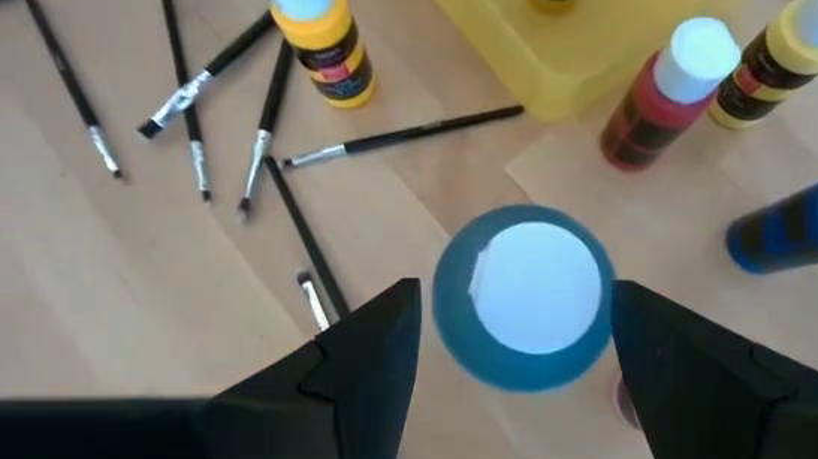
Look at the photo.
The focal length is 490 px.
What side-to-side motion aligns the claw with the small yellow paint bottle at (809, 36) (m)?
0.13 meters right.
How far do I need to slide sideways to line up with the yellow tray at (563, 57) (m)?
0.04 meters right.
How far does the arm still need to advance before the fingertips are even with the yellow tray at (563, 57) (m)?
0.21 meters.
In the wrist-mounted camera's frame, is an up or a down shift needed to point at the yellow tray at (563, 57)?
Up.
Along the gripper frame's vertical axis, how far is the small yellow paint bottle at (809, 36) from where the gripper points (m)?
0.06 meters up.
